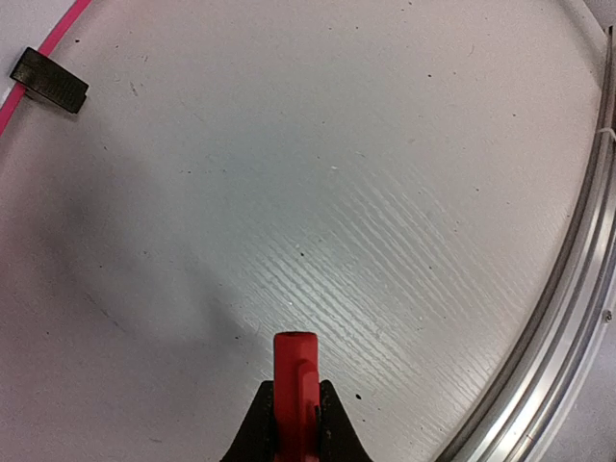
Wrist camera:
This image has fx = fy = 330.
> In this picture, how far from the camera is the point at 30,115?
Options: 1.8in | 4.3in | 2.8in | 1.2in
4.3in
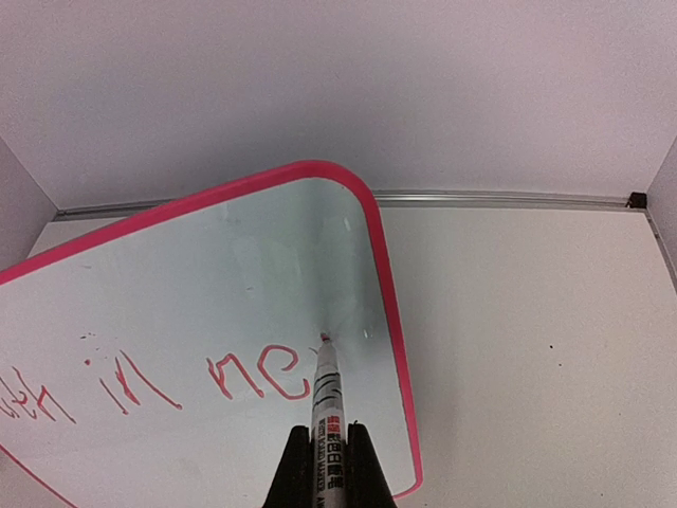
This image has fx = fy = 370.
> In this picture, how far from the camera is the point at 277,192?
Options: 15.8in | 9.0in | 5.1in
5.1in
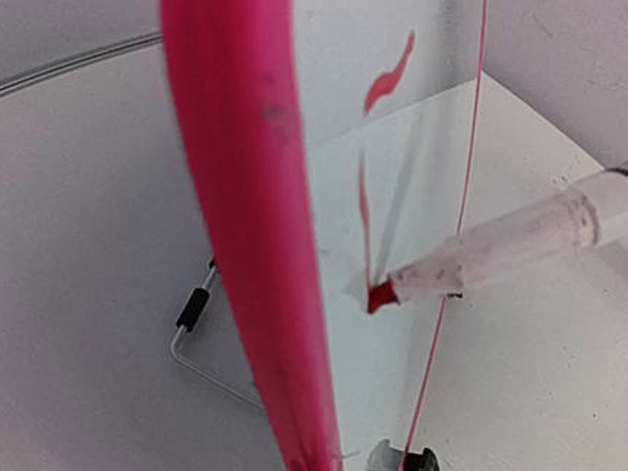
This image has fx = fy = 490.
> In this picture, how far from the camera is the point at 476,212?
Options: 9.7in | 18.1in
18.1in
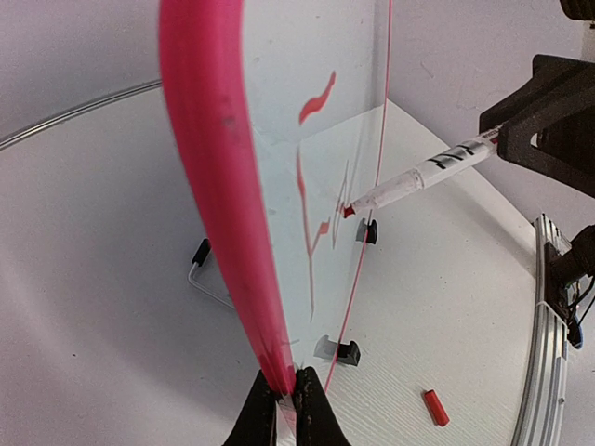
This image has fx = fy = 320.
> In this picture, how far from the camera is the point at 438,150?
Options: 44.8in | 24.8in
24.8in
